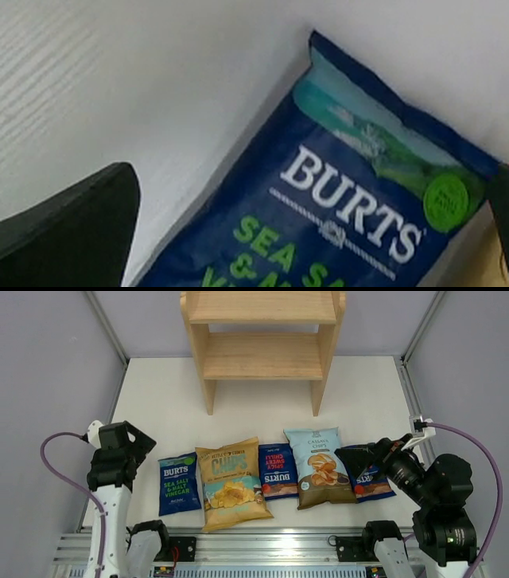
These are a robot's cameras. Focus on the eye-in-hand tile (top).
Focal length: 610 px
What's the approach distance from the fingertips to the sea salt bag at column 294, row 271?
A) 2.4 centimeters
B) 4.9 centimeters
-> B
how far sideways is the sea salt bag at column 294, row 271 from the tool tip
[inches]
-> Left 0.5 inches
